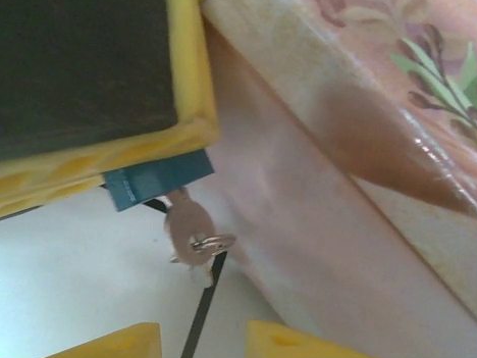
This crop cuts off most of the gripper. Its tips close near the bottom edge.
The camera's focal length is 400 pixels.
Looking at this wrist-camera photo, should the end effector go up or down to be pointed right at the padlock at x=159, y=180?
up
